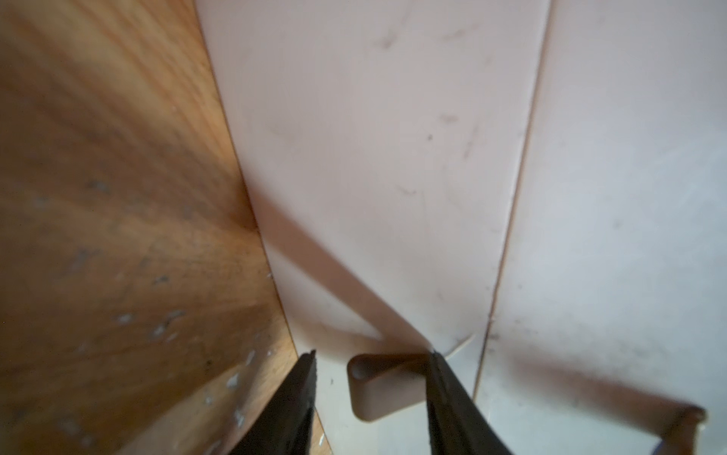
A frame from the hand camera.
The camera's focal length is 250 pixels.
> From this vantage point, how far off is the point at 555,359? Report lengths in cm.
approximately 8.0 cm
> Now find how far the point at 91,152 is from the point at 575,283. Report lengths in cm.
approximately 10.5 cm
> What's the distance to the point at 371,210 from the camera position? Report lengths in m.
approximately 0.072 m
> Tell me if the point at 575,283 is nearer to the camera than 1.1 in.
no
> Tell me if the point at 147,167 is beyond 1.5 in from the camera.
yes
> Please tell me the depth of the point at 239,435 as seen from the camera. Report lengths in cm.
approximately 8.3 cm
